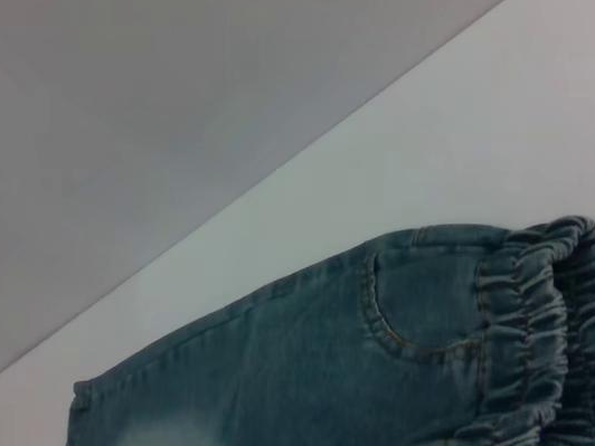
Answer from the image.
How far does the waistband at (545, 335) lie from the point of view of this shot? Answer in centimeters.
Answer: 26.3
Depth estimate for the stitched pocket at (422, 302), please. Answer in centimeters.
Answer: 33.1
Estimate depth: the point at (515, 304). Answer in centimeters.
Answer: 28.0
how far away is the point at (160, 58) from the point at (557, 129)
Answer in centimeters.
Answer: 24.4
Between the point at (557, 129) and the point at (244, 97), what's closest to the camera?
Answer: point at (557, 129)
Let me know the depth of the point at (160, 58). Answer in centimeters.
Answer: 43.5
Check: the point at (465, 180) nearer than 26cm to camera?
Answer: no
